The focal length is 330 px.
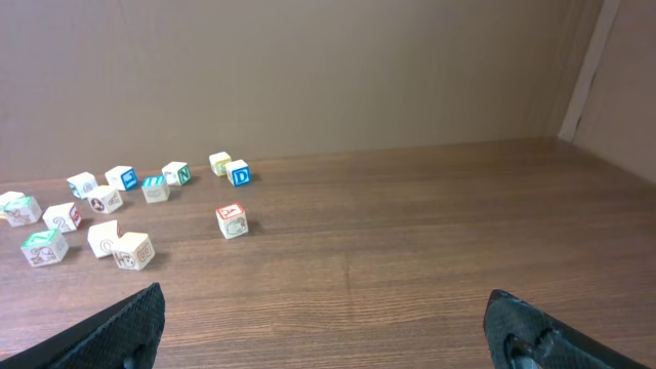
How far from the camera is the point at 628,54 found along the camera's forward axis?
0.55 metres

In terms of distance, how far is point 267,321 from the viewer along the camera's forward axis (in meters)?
0.31

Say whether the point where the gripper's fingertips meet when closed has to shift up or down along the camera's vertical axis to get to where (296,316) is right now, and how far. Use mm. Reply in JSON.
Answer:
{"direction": "down", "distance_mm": 91}

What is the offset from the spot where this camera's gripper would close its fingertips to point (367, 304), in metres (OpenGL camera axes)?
(0.041, -0.082, -0.226)

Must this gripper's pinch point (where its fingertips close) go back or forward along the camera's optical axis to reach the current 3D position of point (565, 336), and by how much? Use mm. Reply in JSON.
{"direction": "back", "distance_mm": 29}

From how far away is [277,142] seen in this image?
62.5 centimetres

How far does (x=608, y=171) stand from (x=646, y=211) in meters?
0.12

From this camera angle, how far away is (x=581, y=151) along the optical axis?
602 millimetres

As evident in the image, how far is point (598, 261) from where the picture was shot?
35.8 centimetres

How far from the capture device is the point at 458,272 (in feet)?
1.16

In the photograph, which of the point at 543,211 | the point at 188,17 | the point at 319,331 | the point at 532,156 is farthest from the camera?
the point at 532,156

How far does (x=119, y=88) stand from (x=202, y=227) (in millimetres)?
298

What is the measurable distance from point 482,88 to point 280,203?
0.43 meters

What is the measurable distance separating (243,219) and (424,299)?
0.23m

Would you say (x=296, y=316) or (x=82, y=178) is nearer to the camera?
(x=296, y=316)

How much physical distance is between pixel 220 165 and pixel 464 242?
40.0cm

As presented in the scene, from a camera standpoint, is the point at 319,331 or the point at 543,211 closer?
the point at 319,331

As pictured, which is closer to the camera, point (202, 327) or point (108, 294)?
point (202, 327)

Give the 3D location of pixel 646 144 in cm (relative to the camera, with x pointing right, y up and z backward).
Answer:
(50.8, 6.3, -52.1)

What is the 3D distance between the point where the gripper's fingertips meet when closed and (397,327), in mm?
233

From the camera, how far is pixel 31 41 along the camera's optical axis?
50.3cm

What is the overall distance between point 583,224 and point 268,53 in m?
0.51

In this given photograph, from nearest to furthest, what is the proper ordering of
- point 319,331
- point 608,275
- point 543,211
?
1. point 319,331
2. point 608,275
3. point 543,211

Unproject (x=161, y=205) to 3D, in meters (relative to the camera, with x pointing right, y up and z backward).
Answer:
(-0.247, -0.033, -0.500)

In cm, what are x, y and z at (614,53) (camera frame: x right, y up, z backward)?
(50.0, 22.4, -56.9)

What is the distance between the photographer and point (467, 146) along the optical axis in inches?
25.26

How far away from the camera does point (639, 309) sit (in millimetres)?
304
